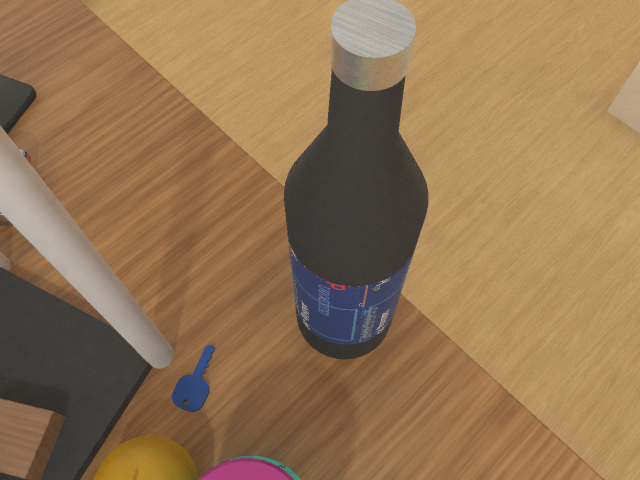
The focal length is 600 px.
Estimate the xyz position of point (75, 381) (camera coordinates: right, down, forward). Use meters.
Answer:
(-0.181, 0.105, 0.445)

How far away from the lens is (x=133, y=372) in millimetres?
448

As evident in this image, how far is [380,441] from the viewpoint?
43.8cm

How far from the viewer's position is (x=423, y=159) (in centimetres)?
147.5

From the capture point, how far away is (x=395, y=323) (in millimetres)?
478

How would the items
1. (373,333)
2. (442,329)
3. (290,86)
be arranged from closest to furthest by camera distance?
(373,333), (442,329), (290,86)

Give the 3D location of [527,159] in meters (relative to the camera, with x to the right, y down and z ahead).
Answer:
(0.509, -0.198, 1.475)

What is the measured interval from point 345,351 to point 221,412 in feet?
0.338

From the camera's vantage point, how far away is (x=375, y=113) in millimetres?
233

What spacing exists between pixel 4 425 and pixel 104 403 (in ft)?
0.213

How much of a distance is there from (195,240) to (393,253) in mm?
252

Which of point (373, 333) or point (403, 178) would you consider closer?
point (403, 178)

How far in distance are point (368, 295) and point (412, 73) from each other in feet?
4.448

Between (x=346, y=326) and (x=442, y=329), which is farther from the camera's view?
(x=442, y=329)

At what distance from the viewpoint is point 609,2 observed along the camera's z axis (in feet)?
5.620

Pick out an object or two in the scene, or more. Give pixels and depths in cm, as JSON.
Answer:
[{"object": "key", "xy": [194, 385], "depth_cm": 45.2}]

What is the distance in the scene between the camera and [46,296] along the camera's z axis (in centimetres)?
47.5

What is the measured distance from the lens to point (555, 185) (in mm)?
1441
